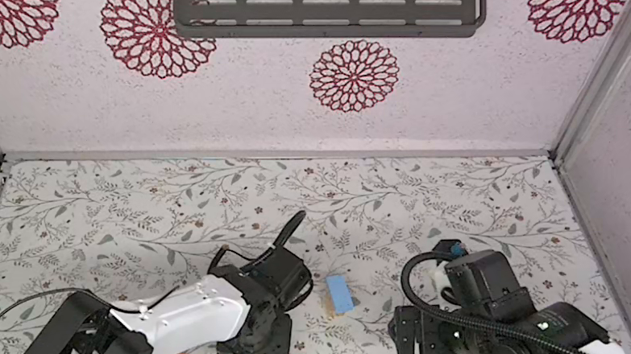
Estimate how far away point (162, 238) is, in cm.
110.7
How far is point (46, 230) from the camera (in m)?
1.117
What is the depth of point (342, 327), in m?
0.992
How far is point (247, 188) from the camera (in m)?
1.192
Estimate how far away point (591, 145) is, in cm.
121.6
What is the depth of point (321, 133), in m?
1.262
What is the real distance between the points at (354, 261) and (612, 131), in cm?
55.5
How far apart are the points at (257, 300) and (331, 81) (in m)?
0.622
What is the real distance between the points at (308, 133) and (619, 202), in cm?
60.0
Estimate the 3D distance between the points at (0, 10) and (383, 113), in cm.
73.7
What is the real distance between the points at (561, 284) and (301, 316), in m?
0.462
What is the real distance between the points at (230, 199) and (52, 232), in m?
0.339
